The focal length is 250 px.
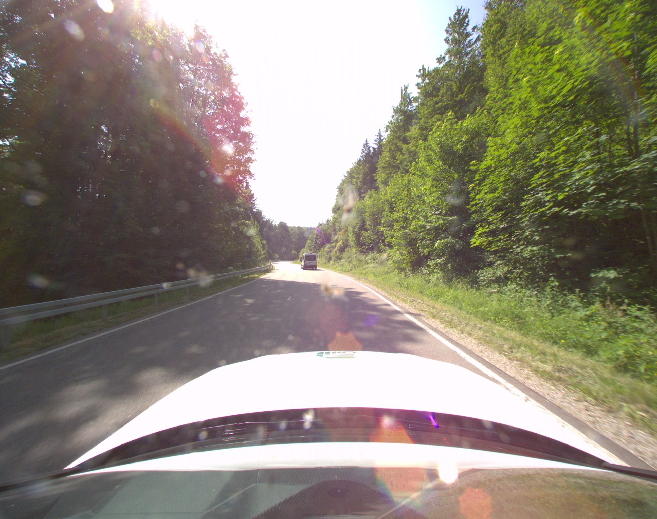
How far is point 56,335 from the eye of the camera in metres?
5.48

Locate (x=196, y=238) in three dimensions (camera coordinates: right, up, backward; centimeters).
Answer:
(-1078, 151, -1939)

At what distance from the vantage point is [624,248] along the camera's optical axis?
601 centimetres

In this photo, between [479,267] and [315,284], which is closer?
[479,267]

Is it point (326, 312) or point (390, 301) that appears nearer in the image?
point (326, 312)

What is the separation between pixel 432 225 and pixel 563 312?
23.3 ft

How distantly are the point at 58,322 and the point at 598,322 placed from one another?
13276mm

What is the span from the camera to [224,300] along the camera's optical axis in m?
9.72

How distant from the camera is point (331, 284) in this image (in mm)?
14988

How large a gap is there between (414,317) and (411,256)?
38.4 ft

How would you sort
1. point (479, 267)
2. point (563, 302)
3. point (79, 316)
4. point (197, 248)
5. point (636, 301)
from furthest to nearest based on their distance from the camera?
point (197, 248), point (479, 267), point (79, 316), point (563, 302), point (636, 301)

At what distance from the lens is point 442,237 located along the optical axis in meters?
13.1

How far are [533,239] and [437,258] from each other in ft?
18.1

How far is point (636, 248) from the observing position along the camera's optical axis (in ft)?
19.2

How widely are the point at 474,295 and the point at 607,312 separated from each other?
4.05 meters

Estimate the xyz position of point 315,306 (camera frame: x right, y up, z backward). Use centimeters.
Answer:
(-58, -157, -811)

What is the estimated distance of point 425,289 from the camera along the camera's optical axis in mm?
11791

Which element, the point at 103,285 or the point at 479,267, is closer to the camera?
the point at 479,267

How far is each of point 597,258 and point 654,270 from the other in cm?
107

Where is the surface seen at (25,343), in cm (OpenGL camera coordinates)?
(-610, -168, -487)

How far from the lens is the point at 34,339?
558 cm

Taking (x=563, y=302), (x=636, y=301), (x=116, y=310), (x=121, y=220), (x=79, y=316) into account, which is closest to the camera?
(x=636, y=301)

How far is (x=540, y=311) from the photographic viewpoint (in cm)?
574
